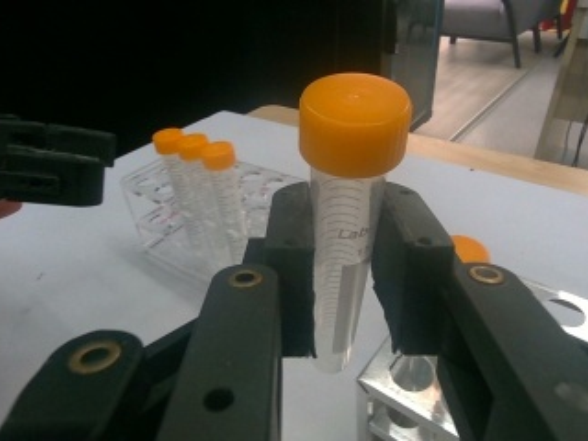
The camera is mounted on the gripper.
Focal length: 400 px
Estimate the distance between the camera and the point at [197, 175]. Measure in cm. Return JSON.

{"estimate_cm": 27.5}

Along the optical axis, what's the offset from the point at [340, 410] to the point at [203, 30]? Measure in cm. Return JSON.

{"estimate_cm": 84.5}

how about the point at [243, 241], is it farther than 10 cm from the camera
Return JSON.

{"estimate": true}

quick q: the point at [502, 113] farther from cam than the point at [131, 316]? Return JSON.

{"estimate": true}

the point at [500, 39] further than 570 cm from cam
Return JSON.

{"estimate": false}

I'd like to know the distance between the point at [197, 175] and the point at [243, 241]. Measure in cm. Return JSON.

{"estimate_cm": 5.5}

